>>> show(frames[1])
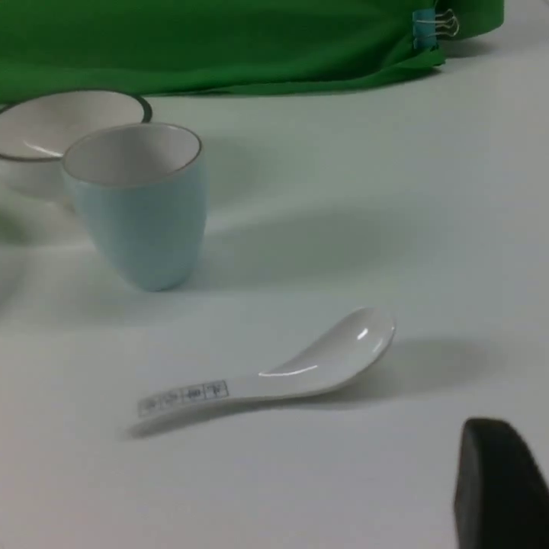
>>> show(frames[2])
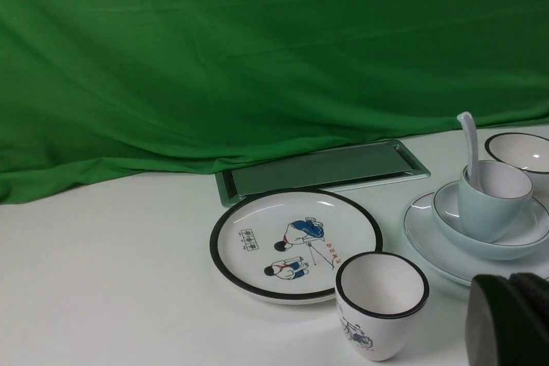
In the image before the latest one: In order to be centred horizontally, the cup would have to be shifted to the right.
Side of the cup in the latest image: right.
